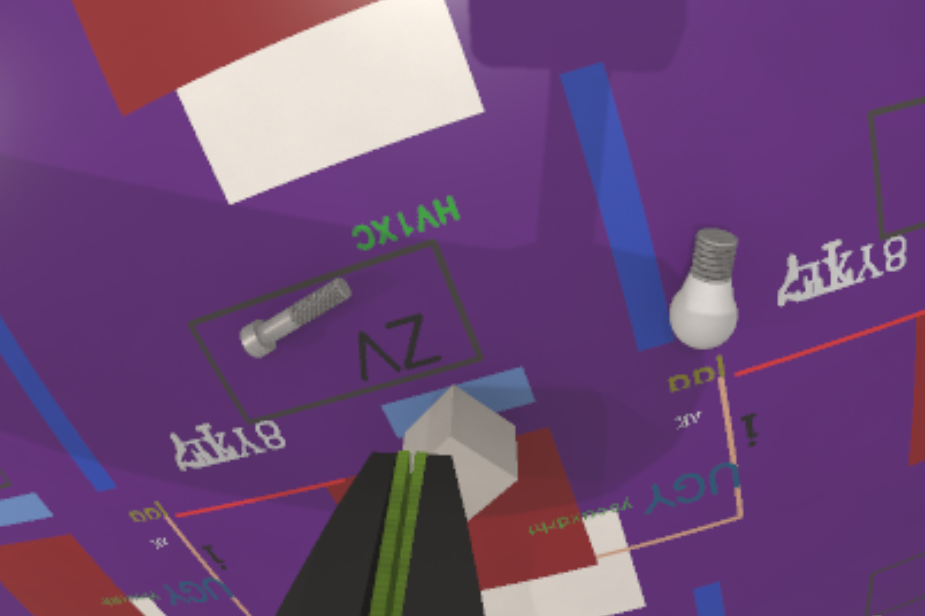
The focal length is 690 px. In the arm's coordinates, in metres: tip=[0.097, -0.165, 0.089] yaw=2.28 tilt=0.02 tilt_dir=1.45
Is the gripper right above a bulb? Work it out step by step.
Bulb: pixel (707, 293)
Going straight down, the gripper lands at: (446, 216)
Offset right in the picture ≈ 0.085 m
Offset up in the picture ≈ -0.016 m
Picture right, in the arm's axes = (cos(yaw), sin(yaw)) = (cos(2.28), sin(2.28)) = (-0.651, 0.759)
Picture up, in the arm's axes = (-sin(yaw), cos(yaw)) = (-0.759, -0.651)
Move = offset right × picture right + offset up × picture up = 0.085 × (-0.651, 0.759) + (-0.016) × (-0.759, -0.651) = (-0.043, 0.075) m
New position = tip + move = (0.097, -0.165) + (-0.043, 0.075) = (0.054, -0.090) m
Distance to move = √((-0.043)² + 0.075²) = 0.086 m
Lined up (within 0.02 m)? 0.086 ≥ 0.02, so no
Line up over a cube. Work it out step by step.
Cube: pixel (470, 444)
Going straight down, the gripper lands at: (446, 216)
Offset right in the picture ≈ 0.010 m
Offset up in the picture ≈ -0.072 m
Picture right, in the arm's axes = (cos(yaw), sin(yaw)) = (cos(2.28), sin(2.28)) = (-0.651, 0.759)
Picture up, in the arm's axes = (-sin(yaw), cos(yaw)) = (-0.759, -0.651)
Move = offset right × picture right + offset up × picture up = 0.010 × (-0.651, 0.759) + (-0.072) × (-0.759, -0.651) = (0.048, 0.054) m
New position = tip + move = (0.097, -0.165) + (0.048, 0.054) = (0.145, -0.111) m
Distance to move = √(0.048² + 0.054²) = 0.072 m
Lined up before moving (within 0.02 m)? 0.072 ≥ 0.02, so no
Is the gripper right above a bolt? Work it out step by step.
Bolt: pixel (291, 318)
Going straight down, the gripper lands at: (446, 216)
Offset right in the picture ≈ -0.053 m
Offset up in the picture ≈ -0.034 m
Picture right, in the arm's axes = (cos(yaw), sin(yaw)) = (cos(2.28), sin(2.28)) = (-0.651, 0.759)
Picture up, in the arm's axes = (-sin(yaw), cos(yaw)) = (-0.759, -0.651)
Move = offset right × picture right + offset up × picture up = -0.053 × (-0.651, 0.759) + (-0.034) × (-0.759, -0.651) = (0.060, -0.018) m
New position = tip + move = (0.097, -0.165) + (0.060, -0.018) = (0.157, -0.183) m
Distance to move = √(0.060² + (-0.018)²) = 0.063 m
Lined up (within 0.02 m)? 0.063 ≥ 0.02, so no
